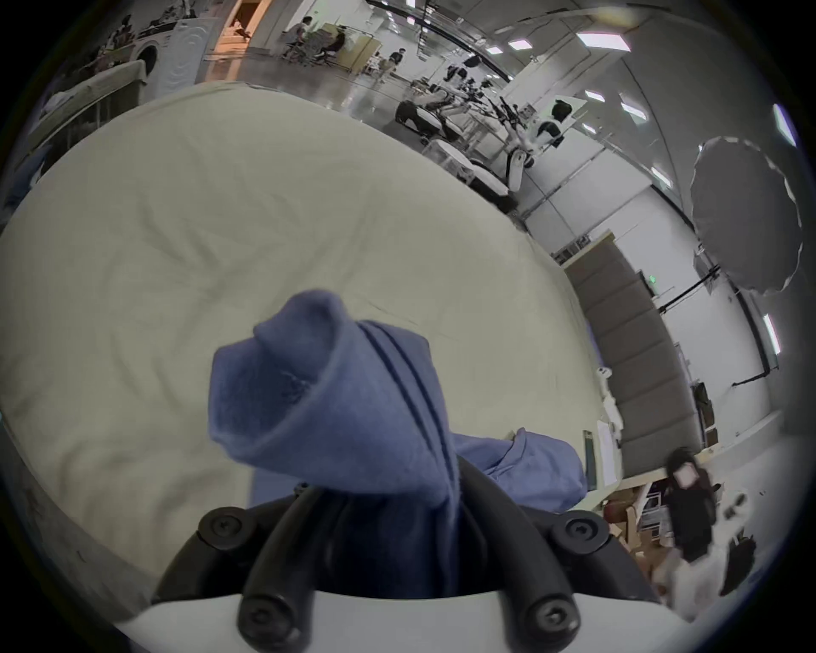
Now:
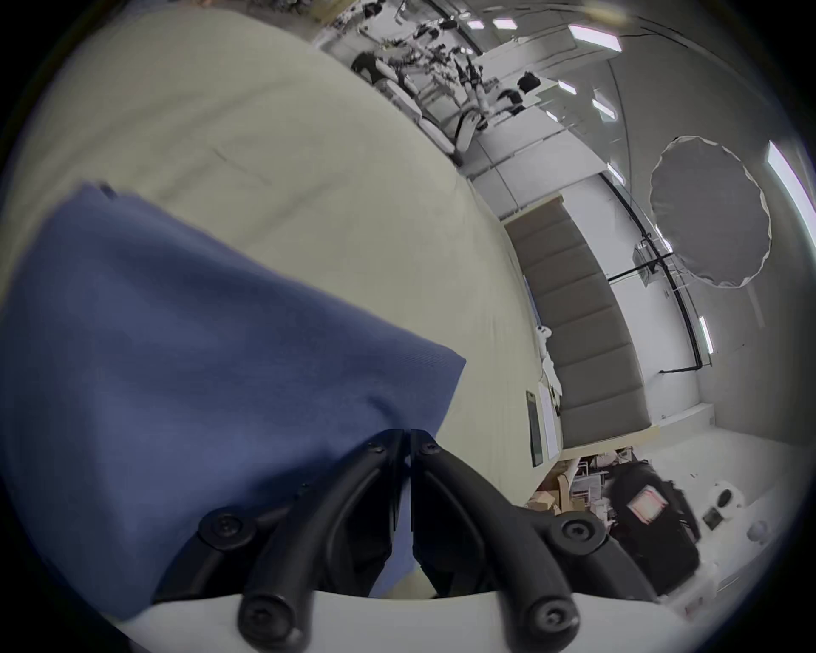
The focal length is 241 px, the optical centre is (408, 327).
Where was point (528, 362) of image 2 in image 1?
[588, 406]
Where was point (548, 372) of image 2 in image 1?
[608, 409]
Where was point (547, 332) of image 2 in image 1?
[607, 372]
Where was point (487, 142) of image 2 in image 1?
[536, 173]
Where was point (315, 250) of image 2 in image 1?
[443, 365]
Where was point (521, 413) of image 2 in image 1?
[579, 451]
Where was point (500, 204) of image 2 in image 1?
[558, 239]
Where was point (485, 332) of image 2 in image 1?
[549, 390]
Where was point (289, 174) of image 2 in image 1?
[416, 310]
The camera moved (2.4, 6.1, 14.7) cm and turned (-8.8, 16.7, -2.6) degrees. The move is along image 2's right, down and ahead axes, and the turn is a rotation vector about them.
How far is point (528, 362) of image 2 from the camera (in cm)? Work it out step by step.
Match in image 1: (588, 406)
Lens distortion: too large to triangulate
Depth ≈ 57.3 cm
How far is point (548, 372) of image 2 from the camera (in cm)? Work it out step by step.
Match in image 1: (608, 409)
Lens distortion: too large to triangulate
Depth ≈ 72.4 cm
